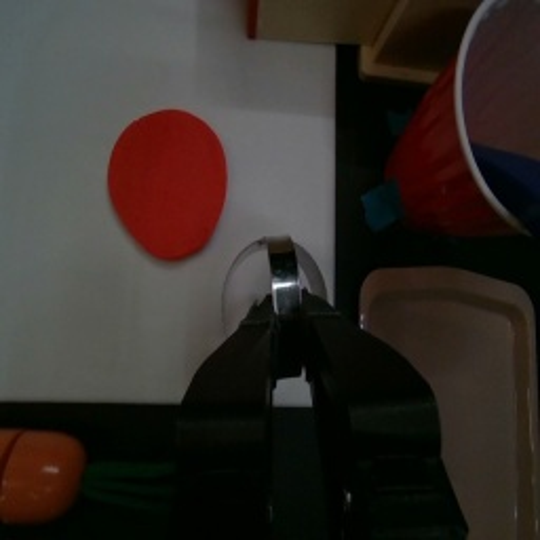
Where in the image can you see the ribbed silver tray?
No ribbed silver tray visible.
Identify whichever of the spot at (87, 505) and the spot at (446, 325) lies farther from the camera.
The spot at (446, 325).
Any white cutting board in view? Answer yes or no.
Yes.
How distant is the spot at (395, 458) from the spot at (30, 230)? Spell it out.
Nine inches.
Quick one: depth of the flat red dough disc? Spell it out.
Nine inches.
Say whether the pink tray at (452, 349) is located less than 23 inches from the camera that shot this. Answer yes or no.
Yes.
